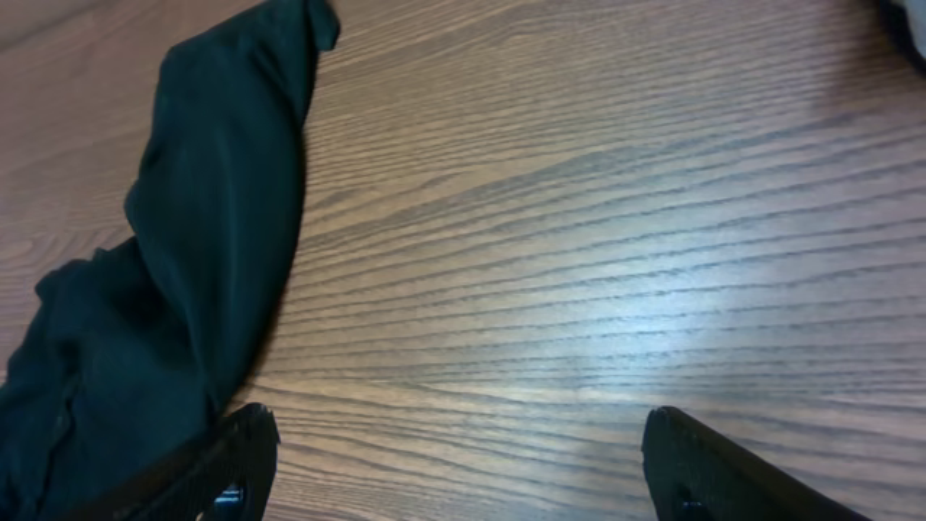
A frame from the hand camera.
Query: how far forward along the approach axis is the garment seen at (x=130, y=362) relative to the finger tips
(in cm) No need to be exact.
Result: roughly 17 cm
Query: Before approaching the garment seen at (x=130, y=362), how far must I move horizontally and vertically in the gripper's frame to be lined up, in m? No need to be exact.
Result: left: 0.21 m; down: 0.11 m
